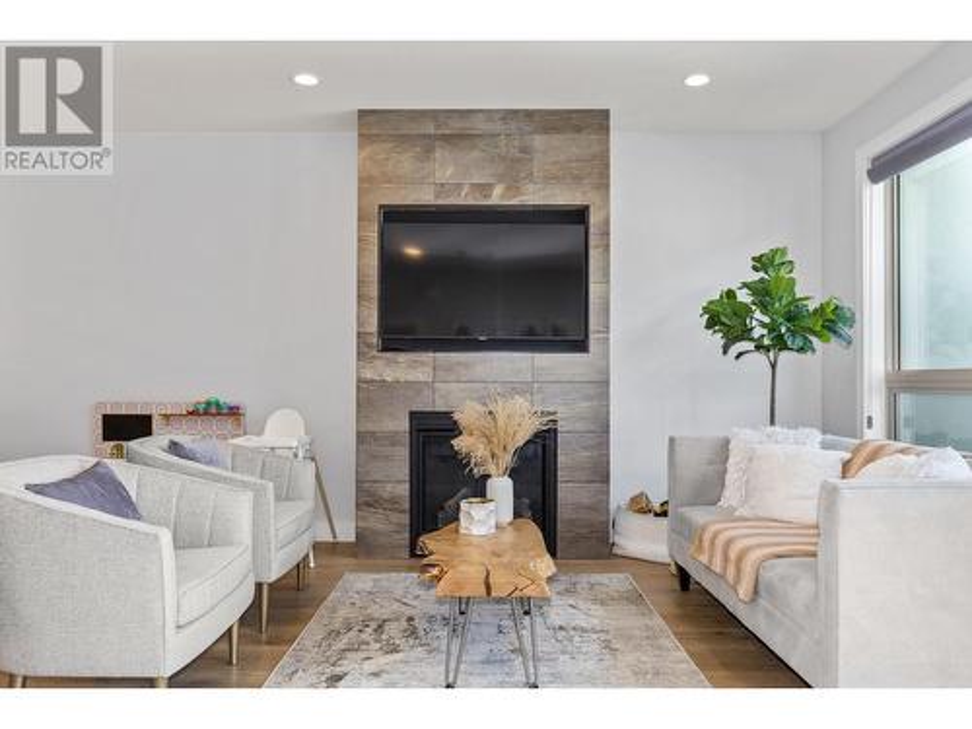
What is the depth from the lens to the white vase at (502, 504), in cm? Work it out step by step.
Opposite edges: (499, 476), (500, 526)
True size across the view ≈ 21.6 cm
Apparent size = √((500 − 499)² + (526 − 476)²) = 50 px
Focal length ≈ 710 px
Depth = focal length × true size ÷ apparent size = 710 × 21.6 ÷ 50 = 306.7 cm
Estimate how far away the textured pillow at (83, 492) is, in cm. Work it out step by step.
Opposite edges: (26, 485), (140, 517)
True size across the view ≈ 39.8 cm
Apparent size = √((140 − 26)² + (517 − 485)²) = 118 px
Depth = focal length × true size ÷ apparent size = 710 × 39.8 ÷ 118 = 239.5 cm
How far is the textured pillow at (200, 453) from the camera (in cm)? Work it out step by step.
Opposite edges: (167, 448), (225, 457)
True size across the view ≈ 27.8 cm
Apparent size = √((225 − 167)² + (457 − 448)²) = 59 px
Depth = focal length × true size ÷ apparent size = 710 × 27.8 ÷ 59 = 334.5 cm
